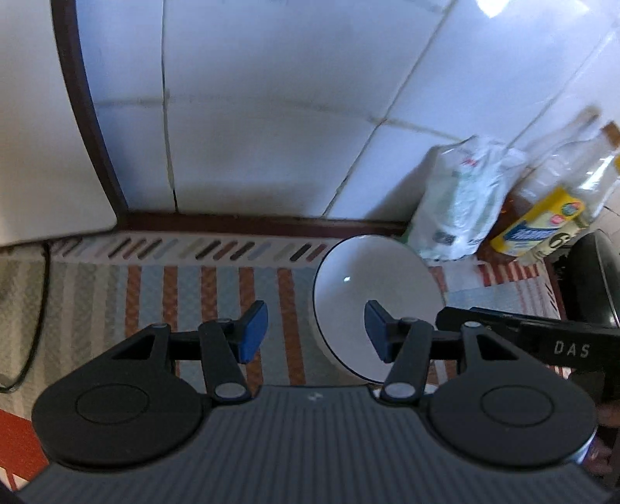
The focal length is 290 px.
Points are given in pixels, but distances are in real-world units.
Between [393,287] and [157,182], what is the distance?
22.5cm

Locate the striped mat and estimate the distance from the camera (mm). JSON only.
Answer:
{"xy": [217, 295], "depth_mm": 238}

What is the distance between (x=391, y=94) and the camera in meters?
0.180

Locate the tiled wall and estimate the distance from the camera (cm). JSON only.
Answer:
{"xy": [252, 116], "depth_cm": 18.4}

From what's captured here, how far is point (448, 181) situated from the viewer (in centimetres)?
24.3

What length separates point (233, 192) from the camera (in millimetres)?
256

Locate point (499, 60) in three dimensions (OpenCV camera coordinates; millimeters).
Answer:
(135, -130, 147)

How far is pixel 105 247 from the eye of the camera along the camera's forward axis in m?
0.223

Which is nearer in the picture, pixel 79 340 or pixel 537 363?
pixel 537 363

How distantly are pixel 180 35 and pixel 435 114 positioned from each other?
18.8 centimetres

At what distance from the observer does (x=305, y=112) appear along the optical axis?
18.8 centimetres

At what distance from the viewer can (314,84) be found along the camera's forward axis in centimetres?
16.7

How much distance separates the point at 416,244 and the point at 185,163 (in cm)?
24.0

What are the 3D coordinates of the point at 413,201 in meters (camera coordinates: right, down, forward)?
(0.112, -0.043, 0.306)

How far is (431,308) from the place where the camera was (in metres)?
0.231

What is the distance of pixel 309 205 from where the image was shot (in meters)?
0.291

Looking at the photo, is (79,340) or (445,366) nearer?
(79,340)

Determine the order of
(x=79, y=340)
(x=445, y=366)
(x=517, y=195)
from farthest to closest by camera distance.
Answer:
(x=517, y=195), (x=445, y=366), (x=79, y=340)

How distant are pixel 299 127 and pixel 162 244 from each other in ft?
0.527
